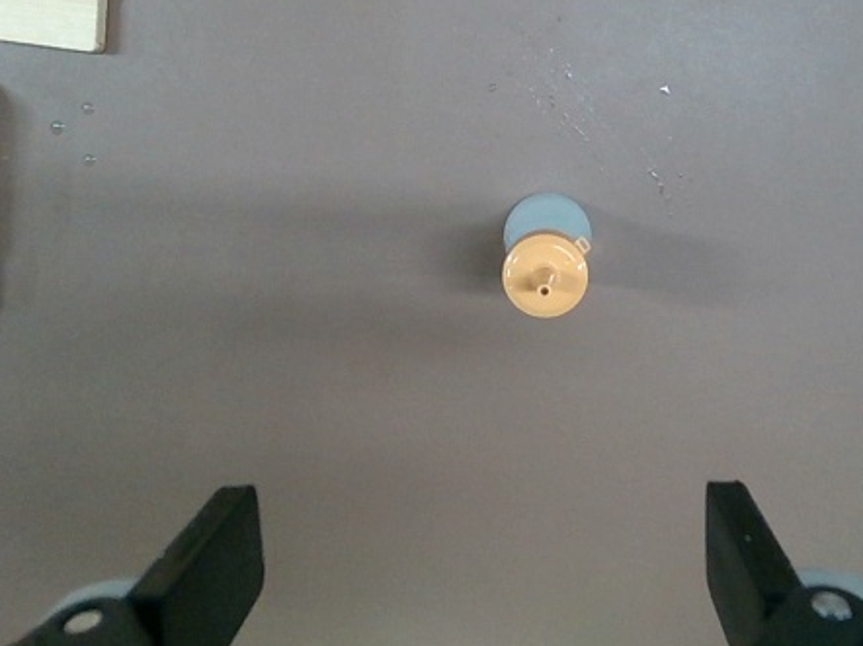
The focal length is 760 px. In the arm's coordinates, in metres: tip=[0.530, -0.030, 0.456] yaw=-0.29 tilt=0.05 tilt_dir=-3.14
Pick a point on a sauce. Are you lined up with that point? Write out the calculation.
Sauce: at (551, 262)
Spot straight below the gripper: (538, 250)
Offset right in the image ≈ 0.008 m
Offset up in the image ≈ -0.007 m
Image right, in the arm's axes = (cos(yaw), sin(yaw)) = (cos(-0.29), sin(-0.29)) = (0.958, -0.286)
Image up, in the arm's axes = (-sin(yaw), cos(yaw)) = (0.286, 0.958)
Move = offset right · image right + offset up · image up = 0.008 · (0.958, -0.286) + (-0.007) · (0.286, 0.958) = (0.006, -0.009) m
New position = tip + move = (0.530, -0.030) + (0.006, -0.009) = (0.536, -0.039) m
Length of the move = √(0.006² + (-0.009)²) = 0.011 m
Lined up (within 0.02 m)? 0.011 < 0.02, so yes
